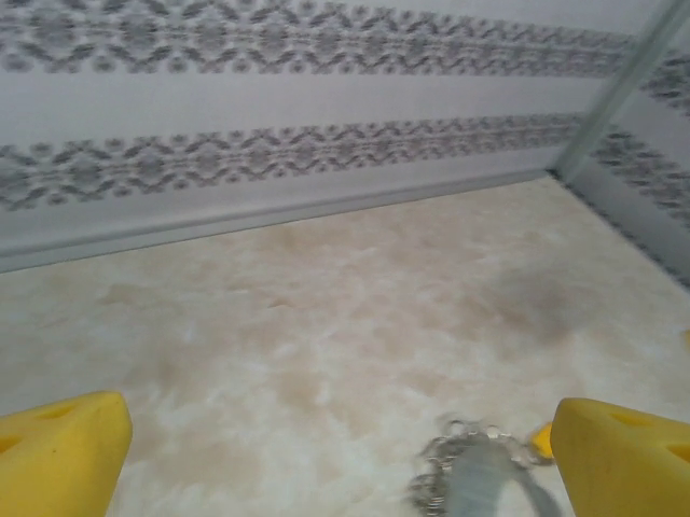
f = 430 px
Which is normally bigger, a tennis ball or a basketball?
A basketball
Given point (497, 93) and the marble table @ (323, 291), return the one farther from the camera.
Point (497, 93), it's more distant.
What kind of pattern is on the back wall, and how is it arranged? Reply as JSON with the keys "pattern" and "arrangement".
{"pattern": "ornate grey motifs", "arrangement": "horizontal bands"}
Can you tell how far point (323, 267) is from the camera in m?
Maybe 0.496m.
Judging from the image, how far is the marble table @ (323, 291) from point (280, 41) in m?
Straight line: 0.258m.
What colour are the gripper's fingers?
Bright yellow
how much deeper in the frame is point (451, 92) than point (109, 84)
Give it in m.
The gap is 0.205m.
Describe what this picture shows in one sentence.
A gripper's two fingers reach over a mottled, marble-look surface beside patterned walls, with a blurry chain and a greyish item near the bottom edge.
